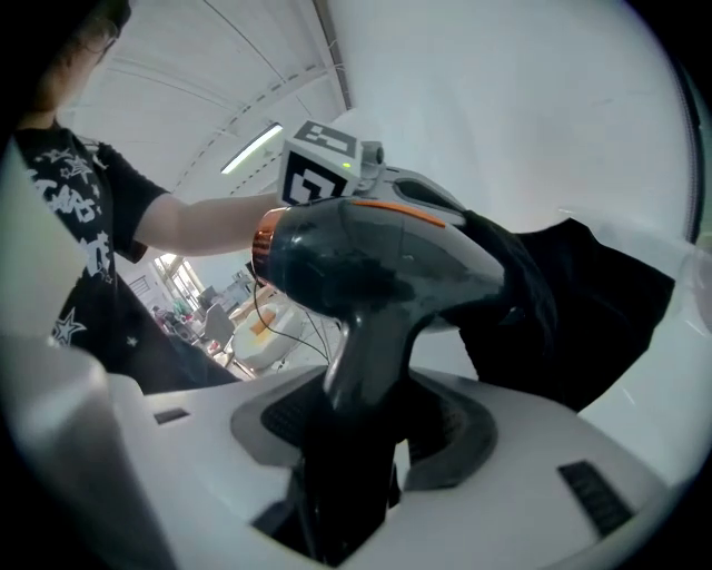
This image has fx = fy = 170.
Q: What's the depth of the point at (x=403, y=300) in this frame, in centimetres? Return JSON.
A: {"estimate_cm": 8.2}
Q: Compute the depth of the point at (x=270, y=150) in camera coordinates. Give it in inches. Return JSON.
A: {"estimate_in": 100.0}
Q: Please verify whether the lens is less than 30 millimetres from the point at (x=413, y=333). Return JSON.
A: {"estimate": false}
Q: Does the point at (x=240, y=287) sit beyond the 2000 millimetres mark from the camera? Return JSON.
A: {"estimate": true}
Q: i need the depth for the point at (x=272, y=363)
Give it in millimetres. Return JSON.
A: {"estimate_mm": 1485}
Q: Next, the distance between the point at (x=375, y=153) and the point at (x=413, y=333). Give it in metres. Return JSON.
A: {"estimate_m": 0.161}
